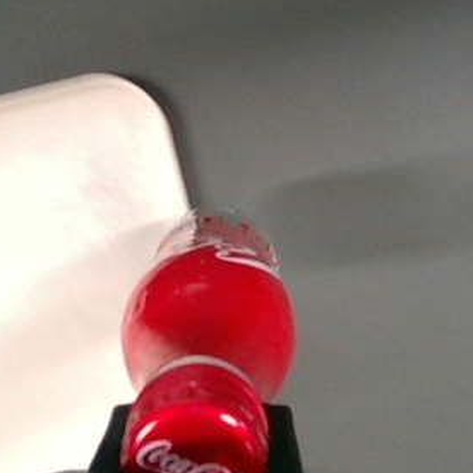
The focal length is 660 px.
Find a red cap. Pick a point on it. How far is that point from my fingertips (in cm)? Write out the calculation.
Where the fingertips would meet: pixel (194, 443), depth ≈ 15.5 cm
Red cap: pixel (196, 448), depth ≈ 11.9 cm
Forward = object depth - fingertip depth = 11.9 - 15.5 = -3.6 cm
Right of the fingertips ≈ 0.3 cm
Down from the fingertips ≈ -1.1 cm
Distance = √(forward² + right² + down²) = √((-3.6)² + 0.3² + (-1.1)²) = 3.8 cm
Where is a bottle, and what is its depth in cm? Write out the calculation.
Pixel: (206, 326)
Opposite edges: (129, 370), (287, 370)
Size in pixels = 287 - 129 = 158 px
True size ≈ 4.3 cm
Distance from the camera = focal length · true size / size in pixels = 660 · 4.3 / 158 = 18.0 cm
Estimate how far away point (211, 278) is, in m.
0.183
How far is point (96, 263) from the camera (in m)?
0.371
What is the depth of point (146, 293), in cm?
18.5
